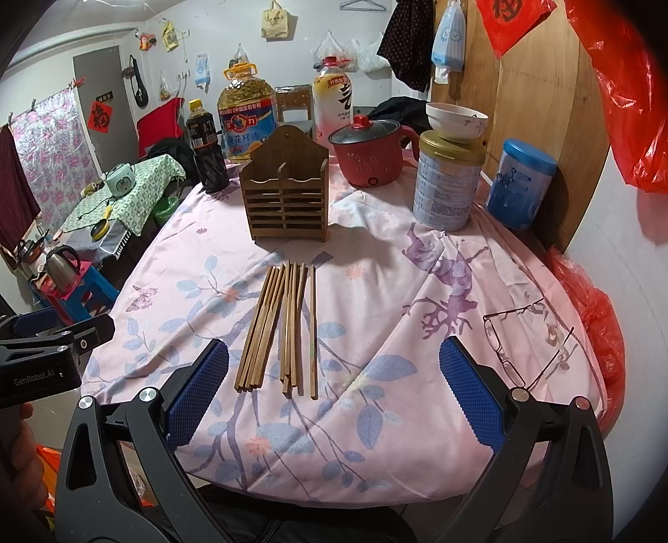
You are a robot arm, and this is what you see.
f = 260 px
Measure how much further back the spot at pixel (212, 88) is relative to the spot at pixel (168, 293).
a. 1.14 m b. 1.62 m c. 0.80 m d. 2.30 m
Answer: b. 1.62 m
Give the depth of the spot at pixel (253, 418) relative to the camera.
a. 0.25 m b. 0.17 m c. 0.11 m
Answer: a. 0.25 m
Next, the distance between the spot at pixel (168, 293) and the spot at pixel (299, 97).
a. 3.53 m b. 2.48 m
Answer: b. 2.48 m
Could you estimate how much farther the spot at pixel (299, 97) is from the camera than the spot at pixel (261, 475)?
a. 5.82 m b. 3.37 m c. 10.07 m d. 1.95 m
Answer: d. 1.95 m
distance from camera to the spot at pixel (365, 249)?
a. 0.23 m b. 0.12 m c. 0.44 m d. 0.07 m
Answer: c. 0.44 m
